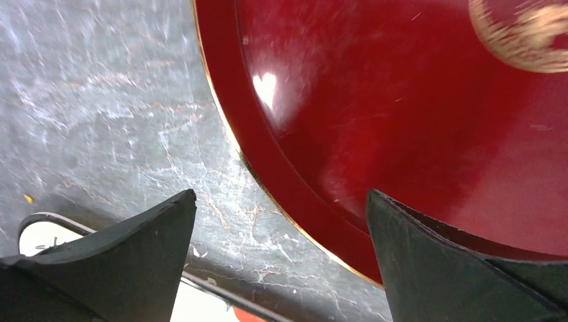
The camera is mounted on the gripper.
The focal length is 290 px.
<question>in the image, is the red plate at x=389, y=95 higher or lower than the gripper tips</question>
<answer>Higher.</answer>
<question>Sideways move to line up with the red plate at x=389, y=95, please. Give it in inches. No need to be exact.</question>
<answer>2 in right.</answer>
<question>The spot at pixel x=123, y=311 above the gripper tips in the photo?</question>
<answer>No.</answer>
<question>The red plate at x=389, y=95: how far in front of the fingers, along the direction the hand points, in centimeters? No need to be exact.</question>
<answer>3 cm.</answer>
